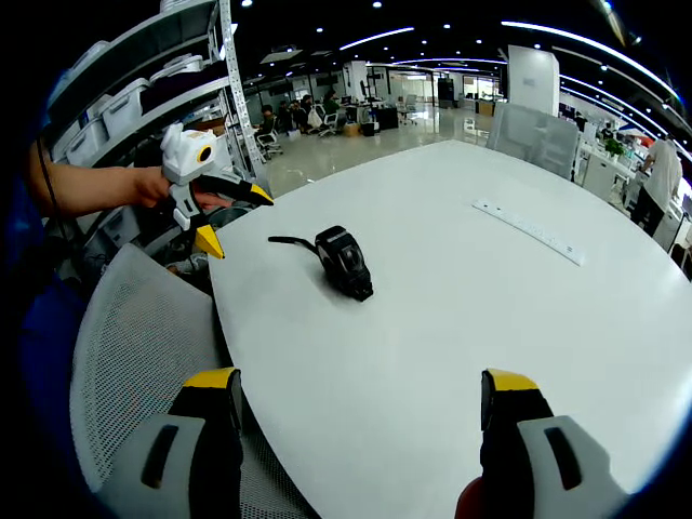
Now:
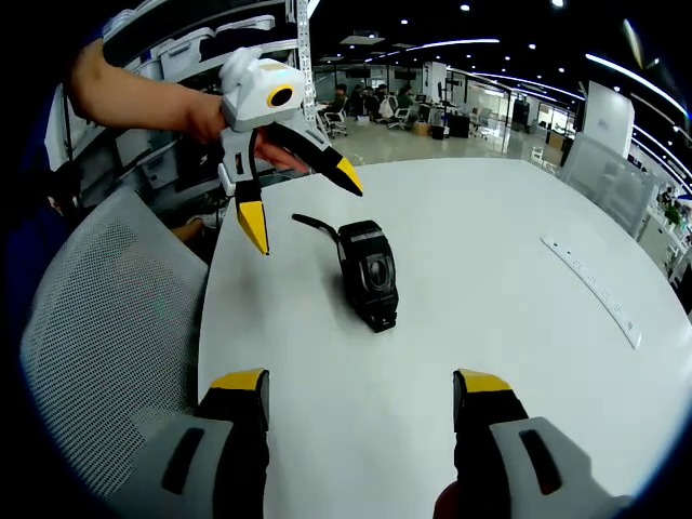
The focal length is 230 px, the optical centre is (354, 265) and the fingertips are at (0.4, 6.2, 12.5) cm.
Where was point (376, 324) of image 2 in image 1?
[360, 295]
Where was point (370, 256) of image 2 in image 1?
[344, 248]
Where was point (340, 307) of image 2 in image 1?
[330, 292]
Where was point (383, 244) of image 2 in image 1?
[350, 239]
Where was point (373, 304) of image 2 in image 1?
[354, 281]
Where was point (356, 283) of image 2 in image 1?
[338, 270]
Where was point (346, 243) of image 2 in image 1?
[325, 245]
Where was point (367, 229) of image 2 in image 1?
[336, 232]
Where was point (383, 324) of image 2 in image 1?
[365, 294]
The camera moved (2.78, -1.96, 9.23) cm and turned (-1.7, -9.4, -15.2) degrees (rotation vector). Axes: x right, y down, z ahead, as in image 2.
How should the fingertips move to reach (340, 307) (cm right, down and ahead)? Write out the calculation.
Match in image 1: (330, 292)
Lens distortion: small
With the camera's turn undone = (330, 292) rotated by (1.7, 9.4, 15.2) degrees = (362, 283)
Disparity in y = 283 - 307 = -24 px
Pixels from centre = 283 - 265 = 18 px
Depth = (focal length * move down - pixels from centre * move ahead) / disparity = (230 * (-1.96) - 18 * 9.23) / (-24) = (-450.8 - 166.14) / (-24) = -616.94 / (-24) = 25.7 cm
Right of the camera = (x - centre x) * depth / focal length = (340 - 354) * 25.7 / 230 = -1.6 cm
Down from the camera = (y - centre y) * depth / focal length = (307 - 265) * 25.7 / 230 = 4.7 cm
Offset = (right, down, depth) - fingertips = (-1.6, 4.7, 25.7) - (0.4, 6.2, 12.5) = (-2.0, -1.5, 13.2) cm
Between the fingers? no
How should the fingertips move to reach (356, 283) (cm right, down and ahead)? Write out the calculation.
Match in image 1: (338, 270)
Lens distortion: small
With the camera's turn undone = (338, 270) rotated by (1.7, 9.4, 15.2) degrees = (376, 264)
Disparity in x = 376 - 356 = 20 px
Pixels from centre = 376 - 354 = 22 px
Depth = (focal length * move right - pixels from centre * move ahead) / disparity = (230 * 2.78 - 22 * 9.23) / 20 = (639.4 - 203.06) / 20 = 436.34 / 20 = 21.8 cm
Right of the camera = (x - centre x) * depth / focal length = (356 - 354) * 21.8 / 230 = 0.2 cm
Down from the camera = (y - centre y) * depth / focal length = (283 - 265) * 21.8 / 230 = 1.7 cm
Offset = (right, down, depth) - fingertips = (0.2, 1.7, 21.8) - (0.4, 6.2, 12.5) = (-0.2, -4.5, 9.3) cm
Between the fingers? no
